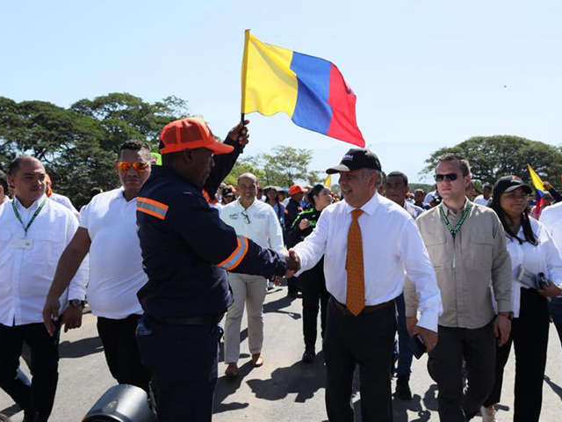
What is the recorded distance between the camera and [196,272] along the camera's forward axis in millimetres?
2426

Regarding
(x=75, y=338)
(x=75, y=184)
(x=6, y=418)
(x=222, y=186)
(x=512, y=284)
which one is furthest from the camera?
(x=75, y=184)

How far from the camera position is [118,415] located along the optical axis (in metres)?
1.64

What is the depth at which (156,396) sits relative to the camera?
97.5 inches

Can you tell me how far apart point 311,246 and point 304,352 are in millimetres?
2981

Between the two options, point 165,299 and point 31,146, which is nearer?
point 165,299

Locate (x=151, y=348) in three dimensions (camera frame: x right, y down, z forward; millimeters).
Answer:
(-712, 756, 2450)

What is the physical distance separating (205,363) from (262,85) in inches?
84.2

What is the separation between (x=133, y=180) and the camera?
11.7 ft

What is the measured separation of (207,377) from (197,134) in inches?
53.1

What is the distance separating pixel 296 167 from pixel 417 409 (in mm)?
69190

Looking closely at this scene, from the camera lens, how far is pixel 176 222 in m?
2.33

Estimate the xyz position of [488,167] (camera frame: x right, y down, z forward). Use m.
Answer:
(32.97, -6.91, 70.05)

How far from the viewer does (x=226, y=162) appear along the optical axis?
3.26 meters

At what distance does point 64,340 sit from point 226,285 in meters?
5.09

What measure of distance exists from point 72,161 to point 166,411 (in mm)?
44311

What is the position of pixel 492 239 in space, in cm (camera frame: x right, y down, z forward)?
(159, 21, 331)

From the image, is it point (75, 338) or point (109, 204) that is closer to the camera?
point (109, 204)

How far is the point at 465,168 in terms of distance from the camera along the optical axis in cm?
351

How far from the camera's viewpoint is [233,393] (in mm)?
4780

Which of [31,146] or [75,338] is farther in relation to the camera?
[31,146]

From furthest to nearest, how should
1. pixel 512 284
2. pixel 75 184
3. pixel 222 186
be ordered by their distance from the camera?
pixel 75 184
pixel 222 186
pixel 512 284

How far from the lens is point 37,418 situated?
359 centimetres
